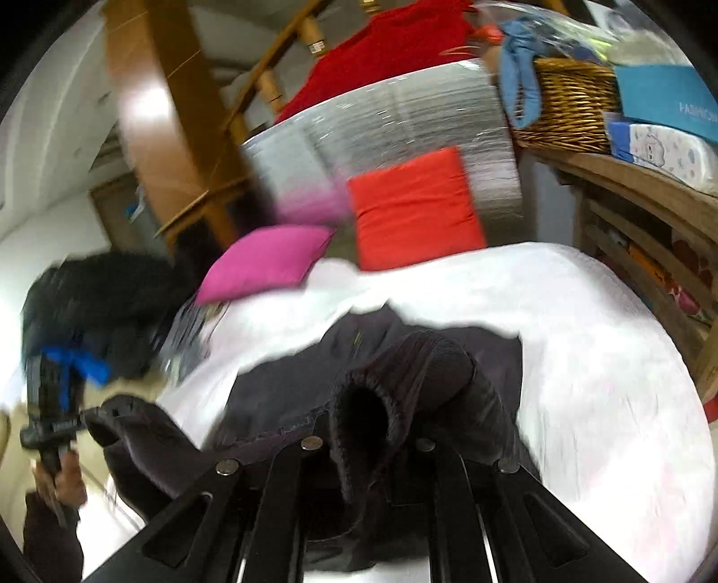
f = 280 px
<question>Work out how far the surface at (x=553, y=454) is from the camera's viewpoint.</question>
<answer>22.4 cm.</answer>
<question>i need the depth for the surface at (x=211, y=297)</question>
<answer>Roughly 73.9 cm.</answer>
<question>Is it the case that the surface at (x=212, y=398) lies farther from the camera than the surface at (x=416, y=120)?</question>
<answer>Nope</answer>
